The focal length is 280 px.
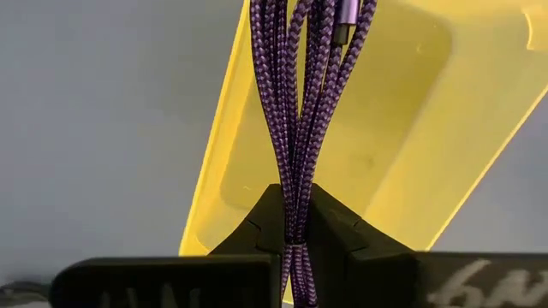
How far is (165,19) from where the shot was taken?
171mm

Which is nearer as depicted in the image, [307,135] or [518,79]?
[307,135]

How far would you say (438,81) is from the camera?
173mm

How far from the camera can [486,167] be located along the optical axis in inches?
4.89

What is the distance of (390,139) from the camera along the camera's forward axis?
0.190m

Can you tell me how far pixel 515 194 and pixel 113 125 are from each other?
0.295m

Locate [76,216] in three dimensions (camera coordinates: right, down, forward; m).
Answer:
(-0.167, 0.054, 0.236)

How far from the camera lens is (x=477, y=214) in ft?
0.687

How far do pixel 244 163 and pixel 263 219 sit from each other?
0.131m

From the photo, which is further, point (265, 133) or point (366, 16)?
point (265, 133)

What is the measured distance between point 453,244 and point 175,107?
237mm

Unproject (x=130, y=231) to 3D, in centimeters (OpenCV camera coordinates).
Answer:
(-12.2, 6.7, 23.8)

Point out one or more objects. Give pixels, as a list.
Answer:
- purple cable [299,111]

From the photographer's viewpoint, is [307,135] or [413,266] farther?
[307,135]

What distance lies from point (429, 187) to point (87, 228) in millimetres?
265

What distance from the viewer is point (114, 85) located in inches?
7.46

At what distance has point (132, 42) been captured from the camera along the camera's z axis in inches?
7.00

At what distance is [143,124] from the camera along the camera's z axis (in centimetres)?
19.9
